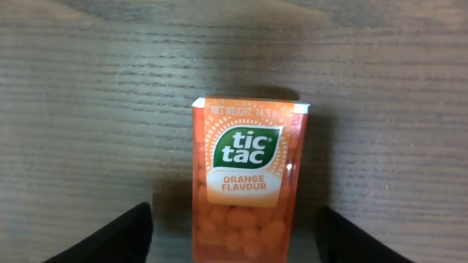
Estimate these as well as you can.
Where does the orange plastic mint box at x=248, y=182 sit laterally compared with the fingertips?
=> 0.3 inches to the right
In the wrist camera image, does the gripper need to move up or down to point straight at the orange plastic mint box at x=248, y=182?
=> up
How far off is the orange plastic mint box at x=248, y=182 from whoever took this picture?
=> approx. 3.2 inches
